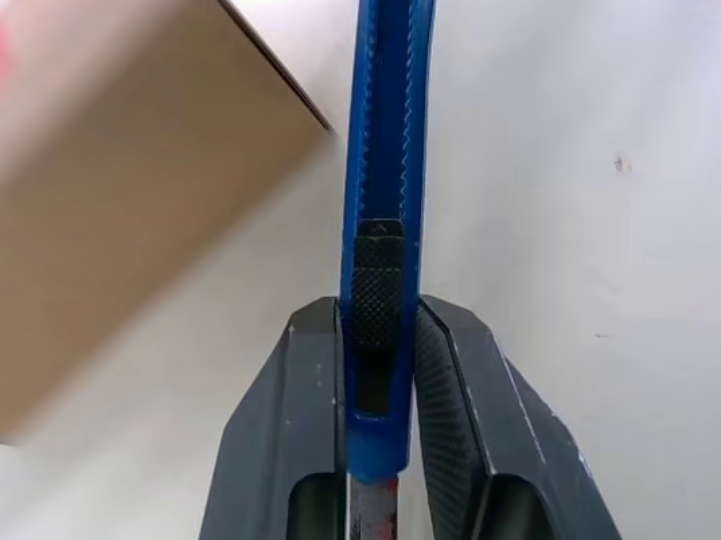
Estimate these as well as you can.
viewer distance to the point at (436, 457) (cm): 7
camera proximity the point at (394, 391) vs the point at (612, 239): point at (394, 391)
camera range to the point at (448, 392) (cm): 7
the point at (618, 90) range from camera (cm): 14
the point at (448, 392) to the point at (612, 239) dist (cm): 8
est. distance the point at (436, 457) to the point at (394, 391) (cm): 2
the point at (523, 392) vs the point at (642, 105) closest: point at (523, 392)
